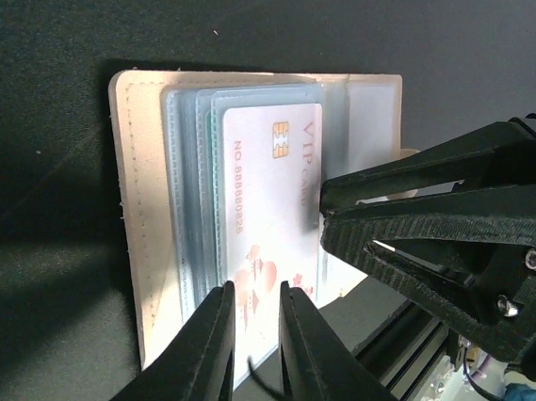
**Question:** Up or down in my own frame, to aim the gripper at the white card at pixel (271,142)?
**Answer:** up

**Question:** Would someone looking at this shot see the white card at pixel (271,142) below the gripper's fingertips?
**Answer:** no

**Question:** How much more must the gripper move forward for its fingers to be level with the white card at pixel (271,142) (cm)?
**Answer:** 4

